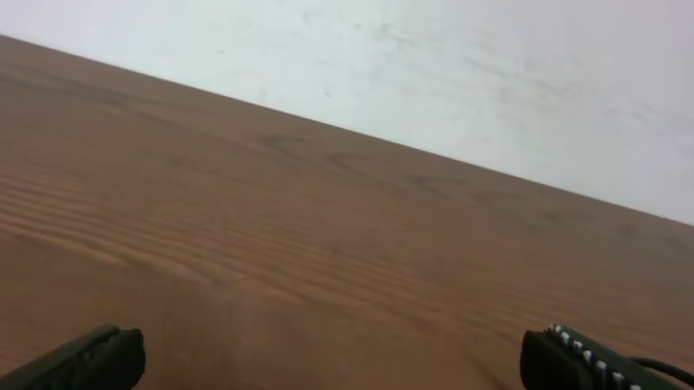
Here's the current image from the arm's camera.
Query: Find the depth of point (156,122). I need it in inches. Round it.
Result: Approximately 19 in.
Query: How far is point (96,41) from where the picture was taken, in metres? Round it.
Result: Approximately 0.56 m.
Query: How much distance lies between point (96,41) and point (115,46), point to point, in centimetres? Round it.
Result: Approximately 3 cm.
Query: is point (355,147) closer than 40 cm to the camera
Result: No.
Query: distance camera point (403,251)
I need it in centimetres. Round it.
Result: Approximately 41 cm.
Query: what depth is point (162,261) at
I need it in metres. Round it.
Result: Approximately 0.31 m.
